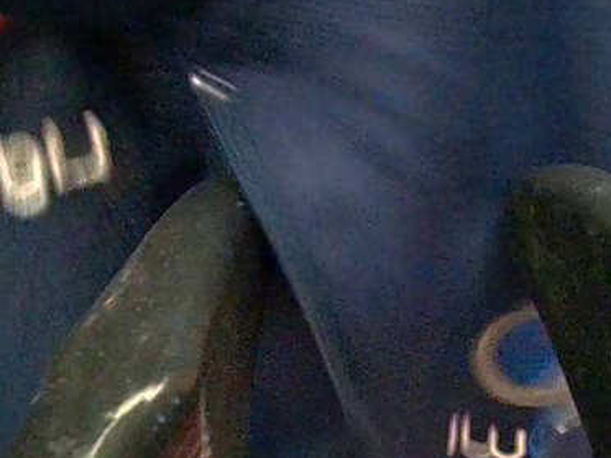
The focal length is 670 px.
**Camera-to-point [391, 219] range?**
9.9 cm

**Estimate depth: point [326, 329].**
9.5 cm

**I want to know how far point [445, 281] is from the camera.**
10.4 cm

**Estimate the true distance between point [445, 281] and point [506, 155].**
2.3 cm

**Based on this photo, what's the distance between point [326, 329] and point [403, 281]?**
1.5 cm

